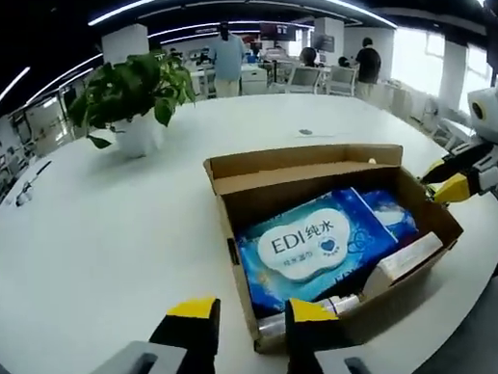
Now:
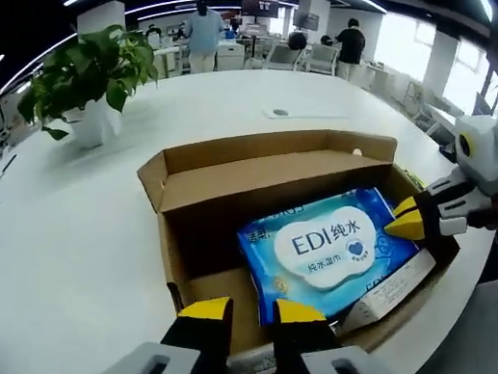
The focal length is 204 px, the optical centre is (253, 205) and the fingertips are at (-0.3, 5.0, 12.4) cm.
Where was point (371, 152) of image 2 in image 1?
[382, 160]
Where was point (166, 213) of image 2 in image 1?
[224, 196]
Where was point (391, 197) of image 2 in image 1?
[400, 194]
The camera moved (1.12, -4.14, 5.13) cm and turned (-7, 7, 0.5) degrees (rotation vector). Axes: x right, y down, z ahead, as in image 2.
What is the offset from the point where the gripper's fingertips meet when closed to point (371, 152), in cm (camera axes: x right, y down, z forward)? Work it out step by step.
Match in image 1: (382, 160)
Lens distortion: too large to triangulate
Estimated depth ≈ 26.8 cm
Right of the camera ≈ 18.1 cm
Down from the camera ≈ -8.2 cm
Offset = (right, down, depth) - fingertips = (18.1, -8.2, 26.8) - (-0.3, 5.0, 12.4) = (18.4, -13.2, 14.4) cm
Between the fingers? no
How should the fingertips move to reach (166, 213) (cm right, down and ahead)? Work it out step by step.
Match in image 1: (224, 196)
Lens distortion: small
Corrected for the turn = (224, 196) rotated by (7, -7, -0.5) degrees = (197, 171)
Parallax in y = 171 - 213 = -42 px
Pixels from centre = 171 - 205 = -34 px
Depth = (focal length * move down - pixels from centre * move ahead) / parallax = (204 * (-4.14) - (-34) * 5.13) / (-42) = (-844.56 - (-174.42)) / (-42) = -670.14 / (-42) = 16.0 cm
Right of the camera ≈ -7.3 cm
Down from the camera ≈ 0.7 cm
Offset = (right, down, depth) - fingertips = (-7.3, 0.7, 16.0) - (-0.3, 5.0, 12.4) = (-7.0, -4.3, 3.6) cm
Between the fingers? no
